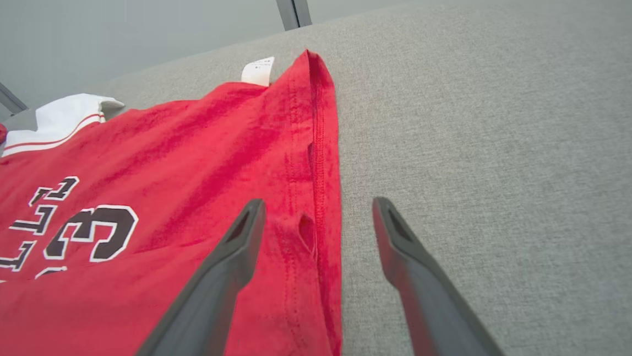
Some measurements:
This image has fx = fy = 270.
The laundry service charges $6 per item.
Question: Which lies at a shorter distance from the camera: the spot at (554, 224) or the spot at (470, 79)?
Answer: spot at (554, 224)

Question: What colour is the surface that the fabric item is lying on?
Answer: Grey

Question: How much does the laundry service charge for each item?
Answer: $6

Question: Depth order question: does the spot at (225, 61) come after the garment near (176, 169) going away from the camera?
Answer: yes

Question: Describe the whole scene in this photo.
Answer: A red piece of clothing with dark, white-edged lettering and a white striped trim lies on a grey textured surface. Two blurry dark gripper fingers reach in from the bottom of the view, and smooth grey panels are visible at the top left.

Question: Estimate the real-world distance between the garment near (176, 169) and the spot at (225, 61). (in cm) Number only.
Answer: 20.1

